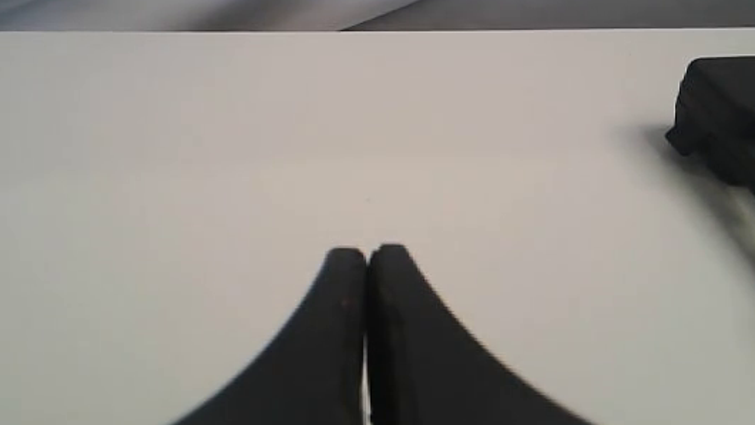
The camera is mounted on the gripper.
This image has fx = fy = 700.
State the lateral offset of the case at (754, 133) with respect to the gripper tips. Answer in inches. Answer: 9.4 in right
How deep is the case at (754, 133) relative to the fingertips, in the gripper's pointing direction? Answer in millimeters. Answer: ~304 mm
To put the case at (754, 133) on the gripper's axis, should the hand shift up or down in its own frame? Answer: down
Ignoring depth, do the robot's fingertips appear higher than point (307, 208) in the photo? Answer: no
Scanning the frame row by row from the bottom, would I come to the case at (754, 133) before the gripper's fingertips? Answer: no
